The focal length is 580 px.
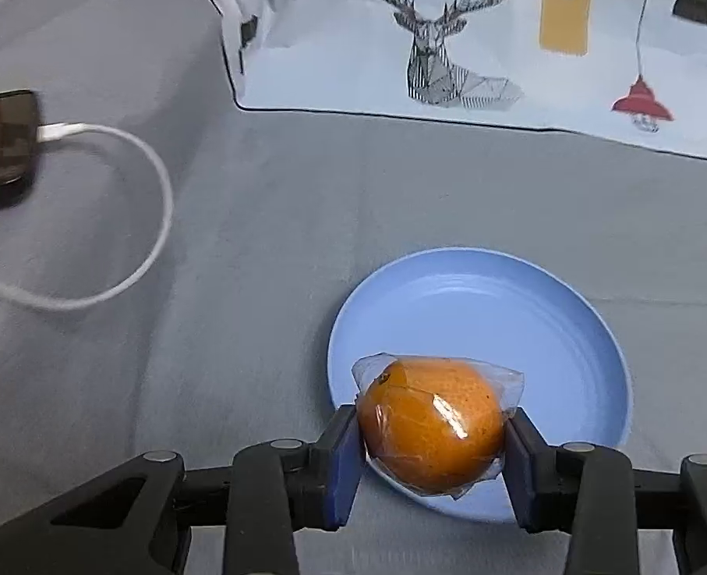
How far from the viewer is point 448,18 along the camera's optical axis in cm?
59.3

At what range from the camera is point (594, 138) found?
56.5 cm

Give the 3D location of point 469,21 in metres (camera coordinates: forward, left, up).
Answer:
(0.594, -0.123, 0.299)

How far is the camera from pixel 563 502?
3.56 inches

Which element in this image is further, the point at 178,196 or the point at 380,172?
the point at 380,172

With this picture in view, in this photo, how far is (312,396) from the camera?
0.365 meters

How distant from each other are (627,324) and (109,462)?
0.376 m

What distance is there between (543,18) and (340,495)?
636 millimetres

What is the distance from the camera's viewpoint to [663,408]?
0.370m

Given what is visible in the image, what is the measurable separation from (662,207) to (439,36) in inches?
12.00

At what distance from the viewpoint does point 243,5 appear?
51.4cm

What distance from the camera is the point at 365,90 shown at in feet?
1.897

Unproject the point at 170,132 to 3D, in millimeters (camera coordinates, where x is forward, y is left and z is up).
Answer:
(381, 130, 106)

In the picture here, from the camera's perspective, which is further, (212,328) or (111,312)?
(212,328)

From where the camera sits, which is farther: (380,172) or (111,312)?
(380,172)

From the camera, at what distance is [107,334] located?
29.7 cm

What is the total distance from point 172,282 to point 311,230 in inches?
4.65

